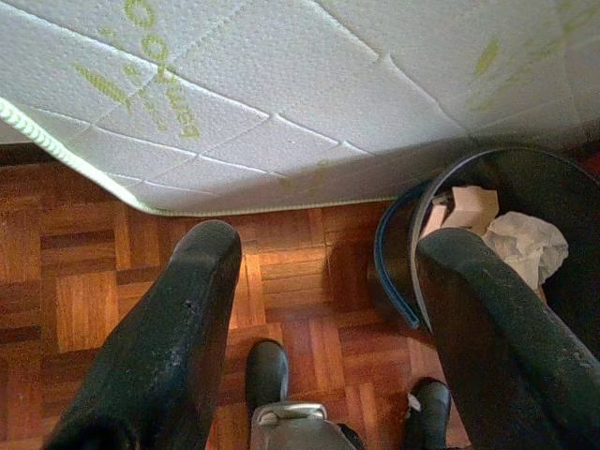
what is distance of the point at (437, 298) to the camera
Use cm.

The point at (437, 298) sits about 9.2 cm away.

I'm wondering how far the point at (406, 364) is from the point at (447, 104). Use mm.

About 510 mm, straight-line.

